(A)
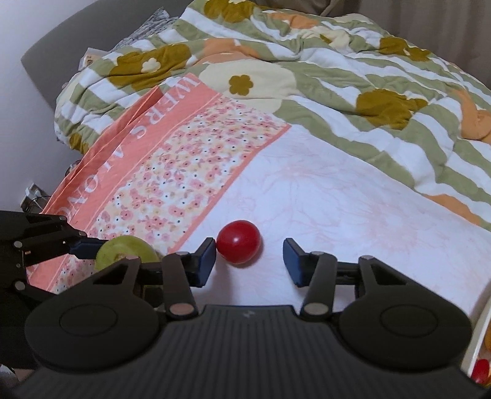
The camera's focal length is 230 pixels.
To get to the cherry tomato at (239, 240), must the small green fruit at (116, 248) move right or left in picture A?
right
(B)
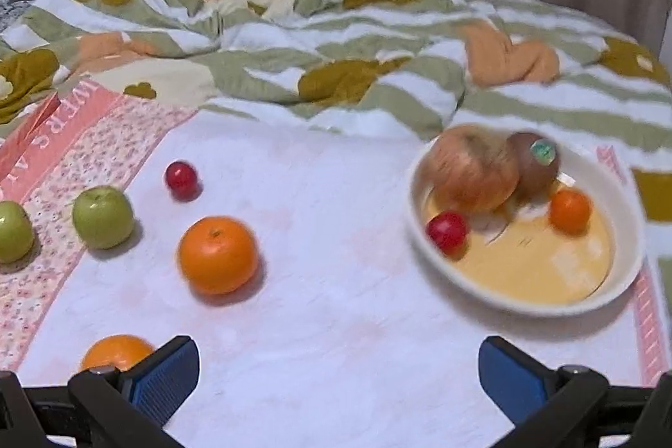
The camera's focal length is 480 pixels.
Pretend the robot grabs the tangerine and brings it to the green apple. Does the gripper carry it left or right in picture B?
left
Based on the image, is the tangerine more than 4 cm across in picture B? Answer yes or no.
yes
